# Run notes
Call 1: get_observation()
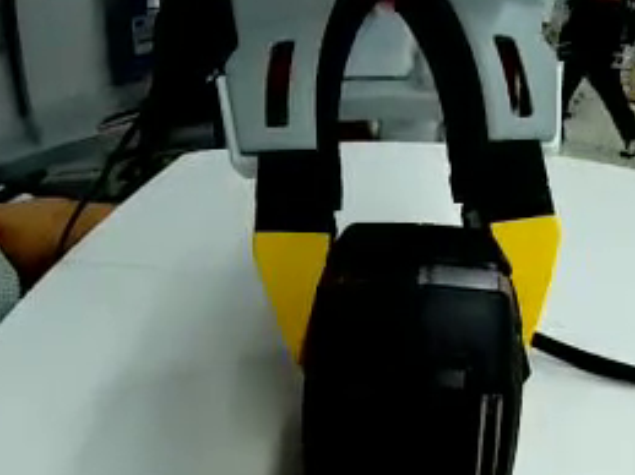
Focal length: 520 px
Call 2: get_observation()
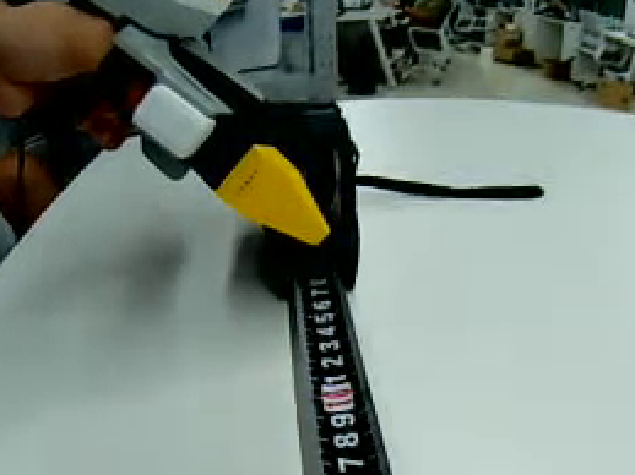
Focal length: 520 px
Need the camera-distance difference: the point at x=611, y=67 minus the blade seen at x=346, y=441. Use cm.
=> 388.0
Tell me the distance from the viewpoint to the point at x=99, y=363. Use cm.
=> 23.0
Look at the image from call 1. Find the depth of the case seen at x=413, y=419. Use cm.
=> 8.6
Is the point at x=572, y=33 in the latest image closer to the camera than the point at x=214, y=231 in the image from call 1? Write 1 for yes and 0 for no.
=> 0
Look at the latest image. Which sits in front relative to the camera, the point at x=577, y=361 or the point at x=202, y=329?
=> point at x=577, y=361
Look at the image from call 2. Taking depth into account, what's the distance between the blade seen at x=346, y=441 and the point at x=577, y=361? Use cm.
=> 11.3
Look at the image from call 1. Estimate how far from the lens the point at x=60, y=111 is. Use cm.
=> 164.2
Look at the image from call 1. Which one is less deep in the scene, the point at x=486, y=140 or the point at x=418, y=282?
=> point at x=418, y=282
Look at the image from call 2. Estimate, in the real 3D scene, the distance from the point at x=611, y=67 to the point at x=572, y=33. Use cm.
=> 55.1
